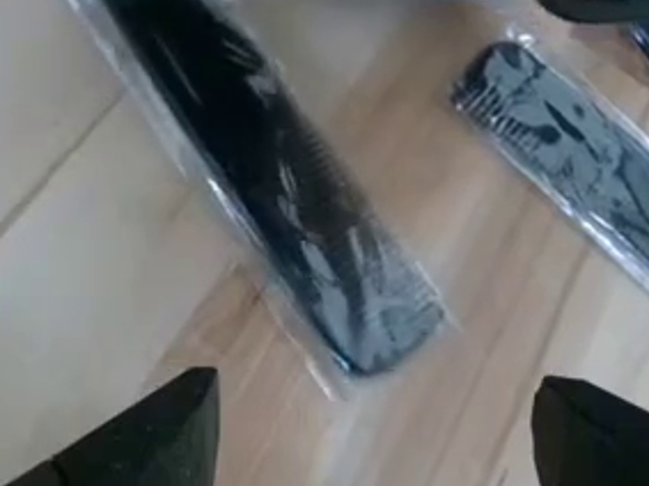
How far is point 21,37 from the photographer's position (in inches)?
6.96

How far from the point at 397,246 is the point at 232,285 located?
1.69 inches

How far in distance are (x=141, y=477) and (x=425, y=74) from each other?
159mm

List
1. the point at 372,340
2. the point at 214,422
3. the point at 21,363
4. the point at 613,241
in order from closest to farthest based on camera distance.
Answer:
the point at 214,422 → the point at 21,363 → the point at 372,340 → the point at 613,241

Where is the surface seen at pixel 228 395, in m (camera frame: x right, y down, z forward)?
(-0.021, 0.033, 0.160)

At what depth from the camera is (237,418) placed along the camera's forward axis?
6.24 inches

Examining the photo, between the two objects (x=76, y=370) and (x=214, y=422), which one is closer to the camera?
(x=214, y=422)

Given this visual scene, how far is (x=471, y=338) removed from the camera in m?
0.181

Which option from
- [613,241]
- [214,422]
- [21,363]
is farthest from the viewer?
[613,241]

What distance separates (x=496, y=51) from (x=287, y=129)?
7.0cm

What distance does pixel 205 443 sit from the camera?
3.74 inches

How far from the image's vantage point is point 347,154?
0.624 feet

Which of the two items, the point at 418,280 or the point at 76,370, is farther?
the point at 418,280

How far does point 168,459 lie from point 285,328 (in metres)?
0.091

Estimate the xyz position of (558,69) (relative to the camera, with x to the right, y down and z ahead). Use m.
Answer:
(0.068, -0.050, 0.221)

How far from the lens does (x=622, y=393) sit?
7.39 inches

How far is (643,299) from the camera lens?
19.9 cm

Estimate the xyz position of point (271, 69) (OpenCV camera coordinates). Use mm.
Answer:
(-14, -44, 193)

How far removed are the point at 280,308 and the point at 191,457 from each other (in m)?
0.084

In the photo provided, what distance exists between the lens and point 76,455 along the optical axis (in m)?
0.074

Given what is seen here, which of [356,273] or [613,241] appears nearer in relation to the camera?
[356,273]

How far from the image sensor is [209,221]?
173 mm

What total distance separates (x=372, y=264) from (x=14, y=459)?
9.0cm
